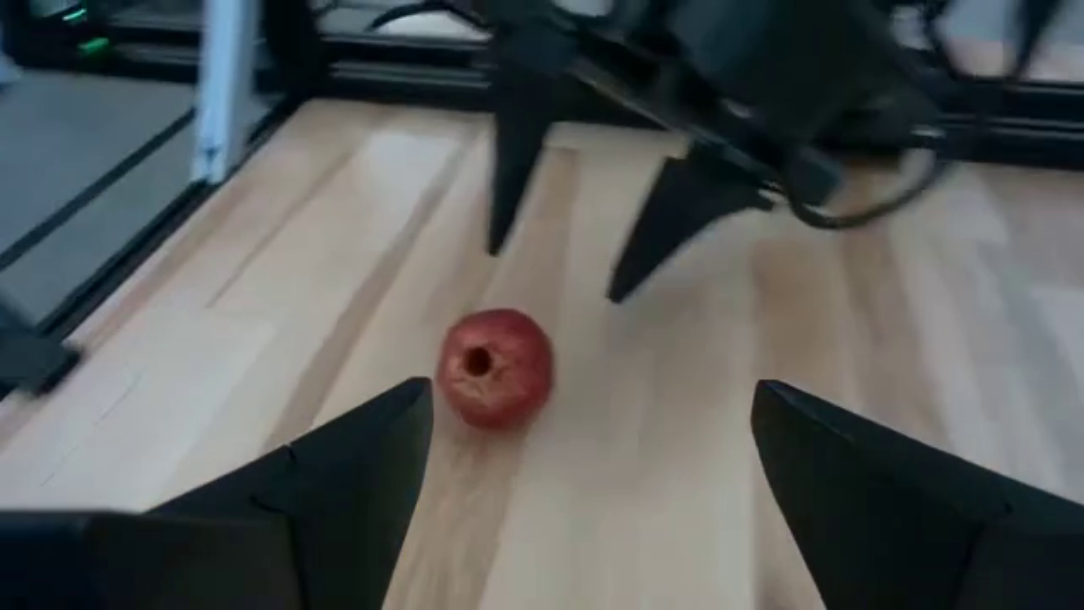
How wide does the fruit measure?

around 4.2cm

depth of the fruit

around 19.5cm

